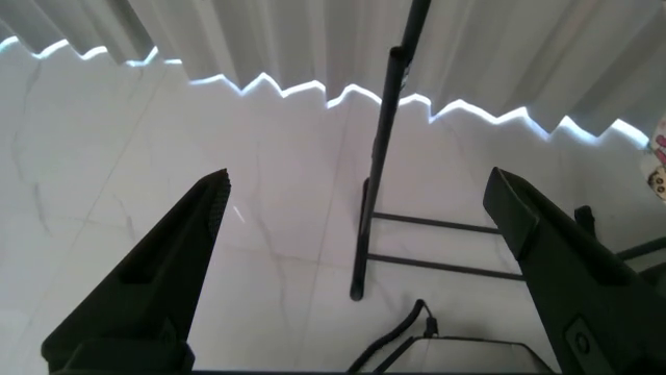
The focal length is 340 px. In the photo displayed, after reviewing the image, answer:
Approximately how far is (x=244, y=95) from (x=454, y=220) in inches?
35.22

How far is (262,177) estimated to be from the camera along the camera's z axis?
1.169 metres

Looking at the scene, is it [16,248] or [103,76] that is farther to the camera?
[103,76]

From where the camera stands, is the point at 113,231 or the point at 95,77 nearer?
the point at 113,231

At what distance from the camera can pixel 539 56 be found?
1.034m

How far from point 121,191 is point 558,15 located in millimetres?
1439

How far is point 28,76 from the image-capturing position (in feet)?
4.323

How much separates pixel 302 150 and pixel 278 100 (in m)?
0.237

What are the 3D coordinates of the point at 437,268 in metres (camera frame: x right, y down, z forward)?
(0.338, 0.245, 1.052)

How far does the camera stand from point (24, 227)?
43.07 inches

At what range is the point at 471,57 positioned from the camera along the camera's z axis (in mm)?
1089

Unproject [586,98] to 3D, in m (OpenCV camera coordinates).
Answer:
(0.864, -0.308, 1.115)

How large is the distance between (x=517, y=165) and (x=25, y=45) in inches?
77.04

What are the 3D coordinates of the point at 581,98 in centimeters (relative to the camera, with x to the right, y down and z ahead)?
(83.4, -30.3, 109.8)

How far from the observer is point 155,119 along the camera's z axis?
4.114 feet

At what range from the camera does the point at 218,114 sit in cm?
126.5

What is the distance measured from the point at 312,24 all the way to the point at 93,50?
95.2 centimetres

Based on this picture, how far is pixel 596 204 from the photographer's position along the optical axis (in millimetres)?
1132

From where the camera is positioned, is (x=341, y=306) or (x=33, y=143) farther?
(x=33, y=143)

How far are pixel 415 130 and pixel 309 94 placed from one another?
0.426 metres

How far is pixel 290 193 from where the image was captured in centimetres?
114.7
